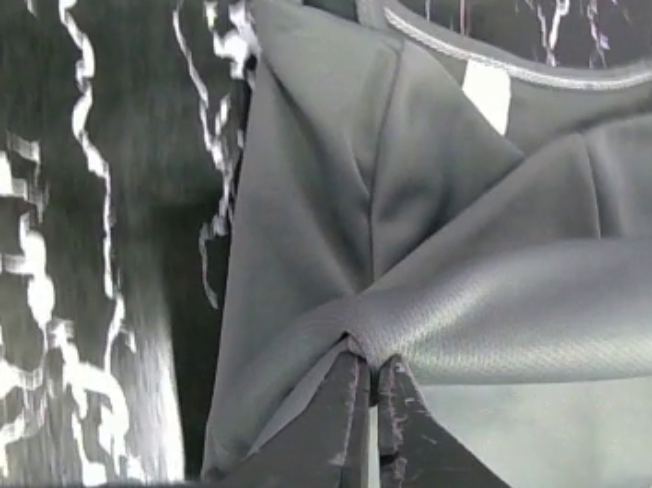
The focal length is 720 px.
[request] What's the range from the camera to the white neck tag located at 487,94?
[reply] It's roughly 11.9 inches from the lens.
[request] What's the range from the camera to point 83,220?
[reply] It's roughly 10.5 inches from the lens.
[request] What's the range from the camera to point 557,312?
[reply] It's roughly 6.5 inches from the lens.
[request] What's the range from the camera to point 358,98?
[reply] It's roughly 10.9 inches from the lens.
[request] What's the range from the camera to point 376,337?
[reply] It's roughly 5.7 inches from the lens.
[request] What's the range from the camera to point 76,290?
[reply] It's roughly 10.5 inches from the lens.
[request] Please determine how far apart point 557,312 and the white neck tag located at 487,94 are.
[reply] Straight line: 6.2 inches.
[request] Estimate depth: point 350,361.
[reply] Approximately 5.4 inches.
